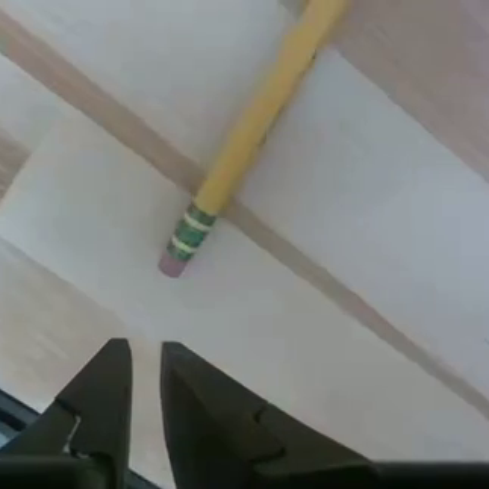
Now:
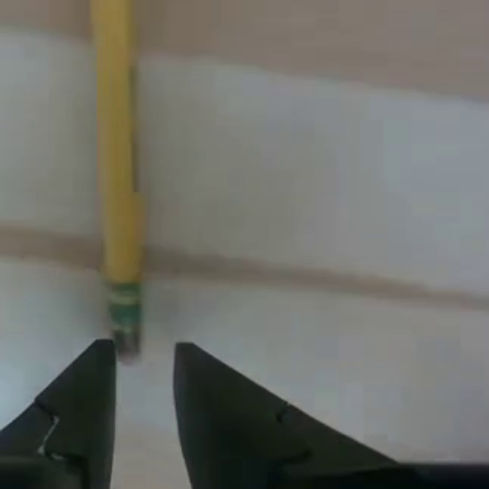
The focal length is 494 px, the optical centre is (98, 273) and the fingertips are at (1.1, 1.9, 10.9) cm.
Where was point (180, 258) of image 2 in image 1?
[251, 217]
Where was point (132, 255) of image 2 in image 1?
[221, 197]
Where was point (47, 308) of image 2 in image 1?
[133, 201]
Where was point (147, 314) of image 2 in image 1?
[205, 243]
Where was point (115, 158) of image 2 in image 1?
[262, 112]
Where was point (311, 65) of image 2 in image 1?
[434, 125]
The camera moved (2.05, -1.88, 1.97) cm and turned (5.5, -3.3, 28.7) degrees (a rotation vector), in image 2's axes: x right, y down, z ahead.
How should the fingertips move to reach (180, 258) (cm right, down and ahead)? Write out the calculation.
Same point in image 1: (251, 217)
Lens distortion: small
With the camera's turn undone = (251, 217) rotated by (-5.5, 3.3, -28.7) degrees = (245, 188)
Shift in y = 188 - 258 = -70 px
Pixels from centre = 188 - 273 = -85 px
Depth = (focal length * move down - pixels from centre * move ahead) / shift = (494 * (-1.88) - (-85) * 1.97) / (-70) = (-928.72 - (-167.45)) / (-70) = -761.27 / (-70) = 10.9 cm
Right of the camera = (x - centre x) * depth / focal length = (180 - 98) * 10.9 / 494 = 1.8 cm
Down from the camera = (y - centre y) * depth / focal length = (258 - 273) * 10.9 / 494 = -0.3 cm
Offset = (right, down, depth) - fingertips = (1.8, -0.3, 10.9) - (1.1, 1.9, 10.9) = (0.7, -2.2, 0.0) cm
Is that point where the fingertips would close? no
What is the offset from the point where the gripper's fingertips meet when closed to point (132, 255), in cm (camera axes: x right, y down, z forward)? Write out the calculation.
Same point in image 1: (221, 197)
Lens distortion: small
With the camera's turn undone = (221, 197) rotated by (-5.5, 3.3, -28.7) degrees = (208, 186)
Shift in x = 208 - 132 = 76 px
Pixels from centre = 208 - 98 = 110 px
Depth = (focal length * move right - pixels from centre * move ahead) / shift = (494 * 2.05 - 110 * 1.97) / 76 = (1012.7 - 216.7) / 76 = 796 / 76 = 10.5 cm
Right of the camera = (x - centre x) * depth / focal length = (132 - 98) * 10.5 / 494 = 0.7 cm
Down from the camera = (y - centre y) * depth / focal length = (255 - 273) * 10.5 / 494 = -0.4 cm
Offset = (right, down, depth) - fingertips = (0.7, -0.4, 10.5) - (1.1, 1.9, 10.9) = (-0.4, -2.3, -0.4) cm
Is that point where the fingertips would close? no
